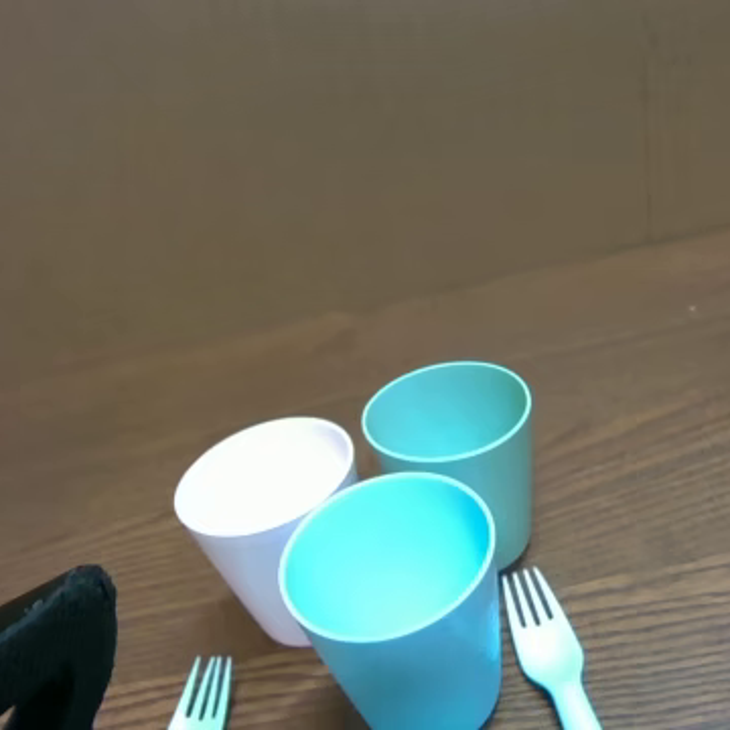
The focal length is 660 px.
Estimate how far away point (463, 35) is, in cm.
51.2
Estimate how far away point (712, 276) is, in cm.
53.4
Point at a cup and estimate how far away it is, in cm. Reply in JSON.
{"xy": [260, 479], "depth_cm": 30.2}
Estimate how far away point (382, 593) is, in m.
0.271
